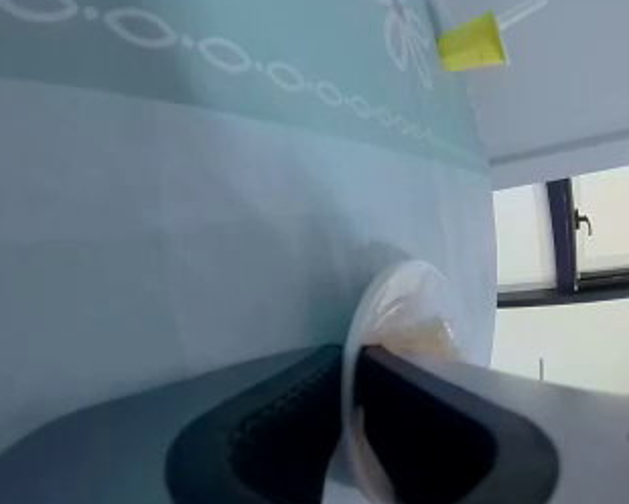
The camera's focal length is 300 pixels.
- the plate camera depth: 5.4 in
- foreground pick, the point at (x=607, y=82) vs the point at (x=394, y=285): The point at (x=394, y=285)
